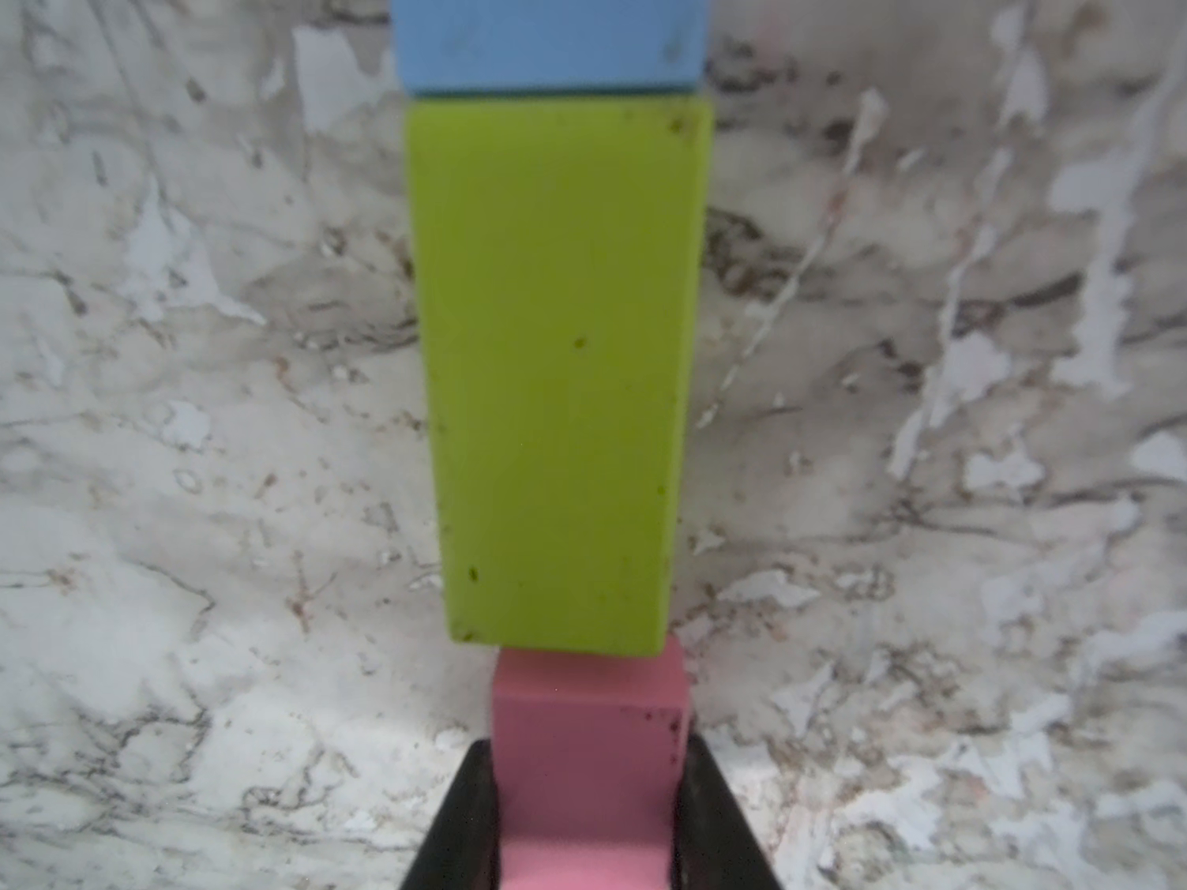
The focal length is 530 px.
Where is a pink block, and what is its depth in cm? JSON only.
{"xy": [585, 731], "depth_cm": 7.8}
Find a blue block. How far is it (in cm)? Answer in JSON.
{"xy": [549, 40], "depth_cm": 4.8}
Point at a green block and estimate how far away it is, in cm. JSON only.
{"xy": [553, 368], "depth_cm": 5.9}
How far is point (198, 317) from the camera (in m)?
0.07
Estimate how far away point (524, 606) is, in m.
0.07
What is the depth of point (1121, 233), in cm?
6.1
